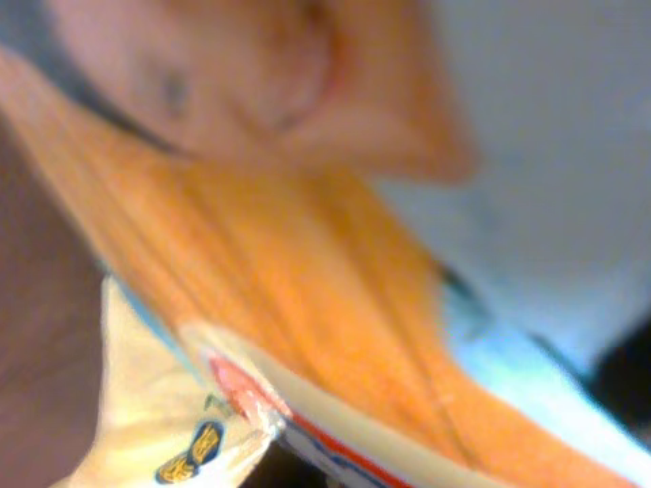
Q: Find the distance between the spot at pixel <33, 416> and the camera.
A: about 17.7 cm
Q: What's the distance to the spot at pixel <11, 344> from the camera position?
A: about 15.9 cm
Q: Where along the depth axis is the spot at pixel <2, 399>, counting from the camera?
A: about 17.4 cm
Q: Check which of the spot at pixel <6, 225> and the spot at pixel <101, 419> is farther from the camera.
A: the spot at pixel <101, 419>
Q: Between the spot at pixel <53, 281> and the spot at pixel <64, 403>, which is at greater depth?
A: the spot at pixel <64, 403>
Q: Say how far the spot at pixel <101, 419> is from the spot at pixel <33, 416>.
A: about 3.0 cm
